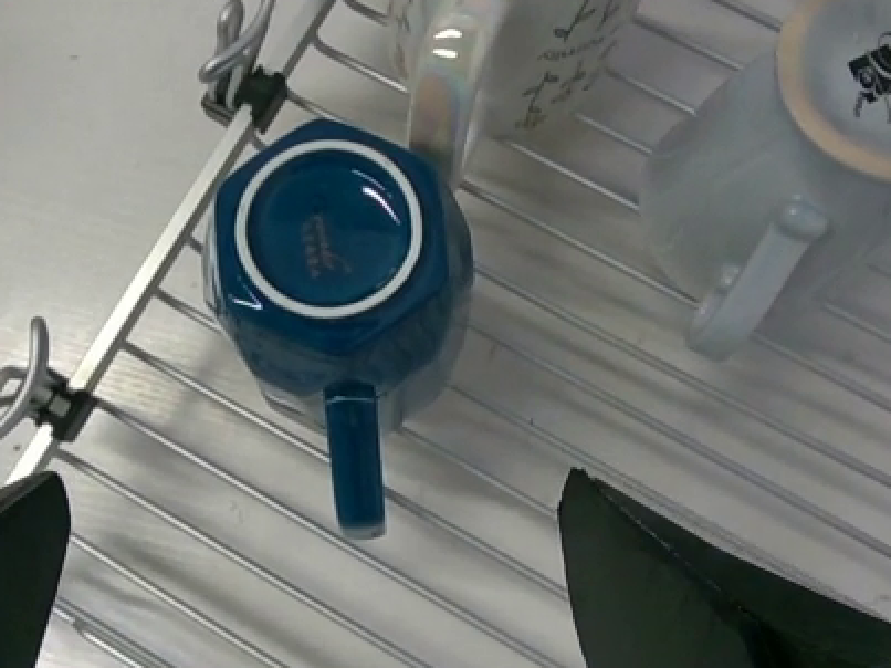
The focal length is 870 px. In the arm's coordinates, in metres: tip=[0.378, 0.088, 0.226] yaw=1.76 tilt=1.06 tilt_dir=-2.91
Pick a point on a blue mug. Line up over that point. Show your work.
Blue mug: pixel (339, 264)
Spot straight below the gripper: (352, 516)
Gap right in the picture ~ 0.000 m
Gap up in the picture ~ 0.060 m
Picture right, in the arm's axes = (cos(yaw), sin(yaw)) = (cos(1.76), sin(1.76)) = (-0.188, 0.982)
Picture up, in the arm's axes = (-sin(yaw), cos(yaw)) = (-0.982, -0.188)
Move = gap right * picture right + gap up * picture up = 0.000 * (-0.188, 0.982) + 0.060 * (-0.982, -0.188) = (-0.059, -0.011) m
Target = tip + move = (0.378, 0.088) + (-0.059, -0.011) = (0.319, 0.077) m
Length of the move = sqrt((-0.059)**2 + (-0.011)**2) = 0.060 m
Lined up before moving (within 0.02 m)? 0.060 >= 0.02, so no
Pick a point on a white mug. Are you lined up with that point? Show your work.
White mug: pixel (812, 158)
Spot straight below the gripper: (352, 516)
Gap right in the picture ~ 0.132 m
Gap up in the picture ~ 0.101 m
Picture right, in the arm's axes = (cos(yaw), sin(yaw)) = (cos(1.76), sin(1.76)) = (-0.188, 0.982)
Picture up, in the arm's axes = (-sin(yaw), cos(yaw)) = (-0.982, -0.188)
Move = gap right * picture right + gap up * picture up = 0.132 * (-0.188, 0.982) + 0.101 * (-0.982, -0.188) = (-0.124, 0.111) m
Target = tip + move = (0.378, 0.088) + (-0.124, 0.111) = (0.254, 0.199) m
Length of the move = sqrt((-0.124)**2 + 0.111**2) = 0.166 m
Lined up (within 0.02 m)? 0.166 >= 0.02, so no
